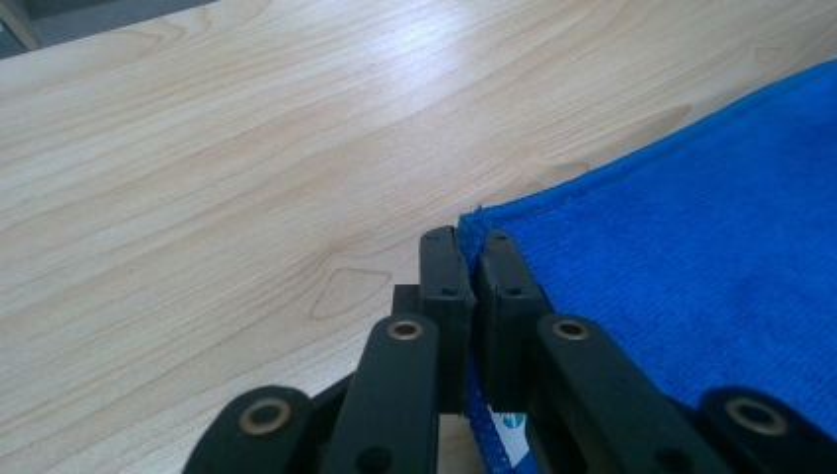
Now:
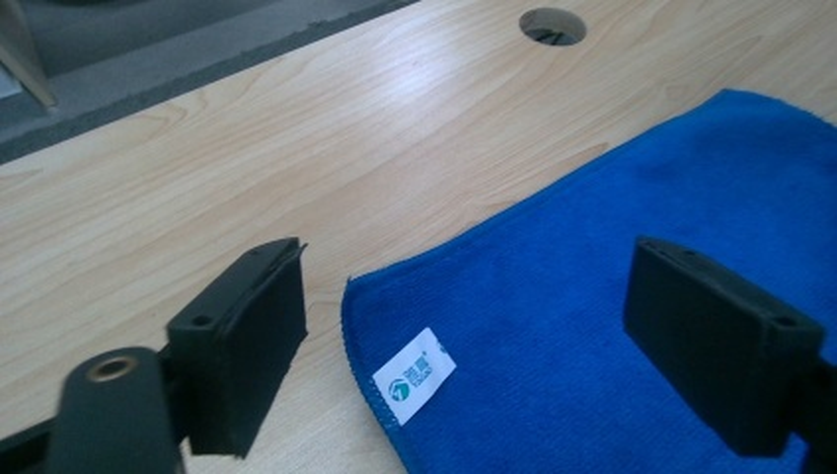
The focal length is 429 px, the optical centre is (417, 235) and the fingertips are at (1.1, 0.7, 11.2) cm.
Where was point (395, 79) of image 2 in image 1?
[436, 15]
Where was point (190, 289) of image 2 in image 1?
[179, 242]
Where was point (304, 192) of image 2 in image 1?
[328, 134]
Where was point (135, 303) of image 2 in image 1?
[107, 254]
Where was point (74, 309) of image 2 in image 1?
[26, 256]
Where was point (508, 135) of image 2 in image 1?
[573, 87]
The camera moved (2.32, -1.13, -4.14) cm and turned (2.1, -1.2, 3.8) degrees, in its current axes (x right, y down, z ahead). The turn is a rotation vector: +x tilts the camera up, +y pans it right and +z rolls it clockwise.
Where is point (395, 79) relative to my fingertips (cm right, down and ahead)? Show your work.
Match in image 1: (436, 15)
Lens distortion: small
Without the rotation = (436, 15) rotated by (-2.1, 1.2, -3.8) degrees = (431, 33)
Parallax in y = 33 - 79 = -46 px
Pixels from centre = 33 - 235 = -202 px
Depth = (focal length * move down - pixels from centre * move ahead) / parallax = (429 * (-1.13) - (-202) * (-4.14)) / (-46) = (-484.77 - 836.28) / (-46) = -1321.05 / (-46) = 28.7 cm
Right of the camera = (x - centre x) * depth / focal length = (395 - 417) * 28.7 / 429 = -1.5 cm
Down from the camera = (y - centre y) * depth / focal length = (79 - 235) * 28.7 / 429 = -10.4 cm
From the fingertips = (right, down, depth) - fingertips = (-1.5, -10.4, 28.7) - (1.1, 0.7, 11.2) = (-2.6, -11.1, 17.5) cm
Would closing now pinch that exact spot? no
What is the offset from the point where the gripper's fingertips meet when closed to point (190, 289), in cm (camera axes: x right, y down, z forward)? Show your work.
Match in image 1: (179, 242)
Lens distortion: small
Without the rotation = (179, 242) rotated by (-2.1, 1.2, -3.8) degrees = (192, 273)
Parallax in y = 273 - 289 = -16 px
Pixels from centre = 273 - 235 = 38 px
Depth = (focal length * move down - pixels from centre * move ahead) / parallax = (429 * (-1.13) - 38 * (-4.14)) / (-16) = (-484.77 - (-157.32)) / (-16) = -327.45 / (-16) = 20.5 cm
Right of the camera = (x - centre x) * depth / focal length = (190 - 417) * 20.5 / 429 = -10.8 cm
Down from the camera = (y - centre y) * depth / focal length = (289 - 235) * 20.5 / 429 = 2.6 cm
From the fingertips = (right, down, depth) - fingertips = (-10.8, 2.6, 20.5) - (1.1, 0.7, 11.2) = (-11.9, 1.9, 9.3) cm
Would closing now pinch that exact spot? no
